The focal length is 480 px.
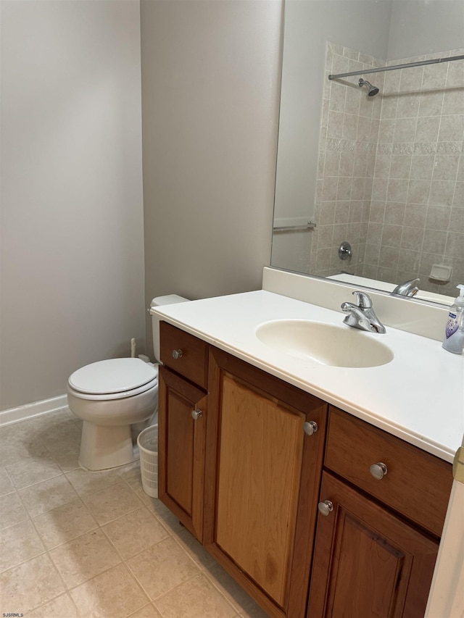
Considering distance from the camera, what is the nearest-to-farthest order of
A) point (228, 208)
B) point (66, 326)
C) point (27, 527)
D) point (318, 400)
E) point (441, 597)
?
1. point (441, 597)
2. point (318, 400)
3. point (27, 527)
4. point (228, 208)
5. point (66, 326)

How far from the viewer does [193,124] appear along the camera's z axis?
7.28 feet

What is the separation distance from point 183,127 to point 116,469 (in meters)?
1.63

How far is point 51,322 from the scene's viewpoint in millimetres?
2502

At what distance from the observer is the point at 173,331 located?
158cm

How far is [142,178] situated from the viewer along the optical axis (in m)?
2.65

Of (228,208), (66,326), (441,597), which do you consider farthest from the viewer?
(66,326)

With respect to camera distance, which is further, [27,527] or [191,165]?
[191,165]

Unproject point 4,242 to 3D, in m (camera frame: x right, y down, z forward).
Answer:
(-1.08, -0.32, 2.27)

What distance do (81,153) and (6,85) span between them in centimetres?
43

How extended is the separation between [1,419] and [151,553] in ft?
3.94

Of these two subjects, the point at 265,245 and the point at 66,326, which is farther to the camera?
the point at 66,326

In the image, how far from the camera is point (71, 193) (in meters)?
2.42

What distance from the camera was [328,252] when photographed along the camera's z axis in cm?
180

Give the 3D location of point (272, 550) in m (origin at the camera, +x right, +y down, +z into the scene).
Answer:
(0.11, 0.66, 1.29)

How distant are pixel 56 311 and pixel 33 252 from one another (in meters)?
0.33

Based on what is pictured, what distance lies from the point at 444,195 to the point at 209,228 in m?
1.09

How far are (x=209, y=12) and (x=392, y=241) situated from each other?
1.29 meters

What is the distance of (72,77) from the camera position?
2303 mm

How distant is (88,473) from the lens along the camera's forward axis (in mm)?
2123

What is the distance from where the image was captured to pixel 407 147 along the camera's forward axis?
1.53m

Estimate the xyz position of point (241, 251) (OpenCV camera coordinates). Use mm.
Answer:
(40, -255, 2096)

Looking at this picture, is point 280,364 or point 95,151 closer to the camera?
point 280,364
